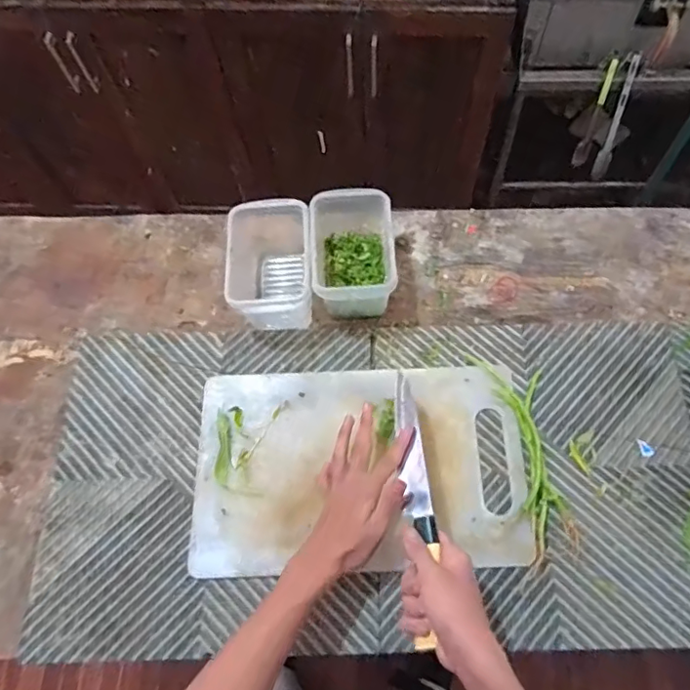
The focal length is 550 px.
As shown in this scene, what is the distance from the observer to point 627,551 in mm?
605

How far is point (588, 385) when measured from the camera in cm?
69.7

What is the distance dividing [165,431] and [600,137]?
1.242 metres

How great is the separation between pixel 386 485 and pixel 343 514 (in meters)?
0.056

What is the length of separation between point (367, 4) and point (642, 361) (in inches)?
37.73

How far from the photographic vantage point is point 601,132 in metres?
1.346

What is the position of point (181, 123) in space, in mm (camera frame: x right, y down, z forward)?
(-438, -595, 1554)

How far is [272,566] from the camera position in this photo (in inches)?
24.82

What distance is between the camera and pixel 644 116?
175.1 cm

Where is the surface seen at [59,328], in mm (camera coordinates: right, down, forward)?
(-394, -20, 790)

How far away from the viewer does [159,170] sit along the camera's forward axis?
1.681 m

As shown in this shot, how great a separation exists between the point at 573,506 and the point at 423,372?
241 millimetres

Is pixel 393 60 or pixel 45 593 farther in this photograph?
pixel 393 60

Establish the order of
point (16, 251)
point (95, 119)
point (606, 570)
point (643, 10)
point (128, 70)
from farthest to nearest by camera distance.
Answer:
point (95, 119) > point (128, 70) > point (643, 10) > point (16, 251) > point (606, 570)

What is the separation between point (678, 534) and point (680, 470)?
0.254 feet

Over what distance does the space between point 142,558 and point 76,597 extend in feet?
0.262

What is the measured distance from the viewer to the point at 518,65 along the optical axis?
132.2 centimetres

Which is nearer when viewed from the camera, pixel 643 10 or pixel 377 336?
pixel 377 336

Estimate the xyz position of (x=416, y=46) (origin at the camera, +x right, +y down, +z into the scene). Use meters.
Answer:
(0.163, -0.662, 1.255)

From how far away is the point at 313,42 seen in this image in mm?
1301

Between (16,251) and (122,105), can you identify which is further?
(122,105)

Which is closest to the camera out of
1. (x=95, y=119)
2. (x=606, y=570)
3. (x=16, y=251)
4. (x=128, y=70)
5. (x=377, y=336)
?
(x=606, y=570)

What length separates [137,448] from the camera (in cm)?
70.3
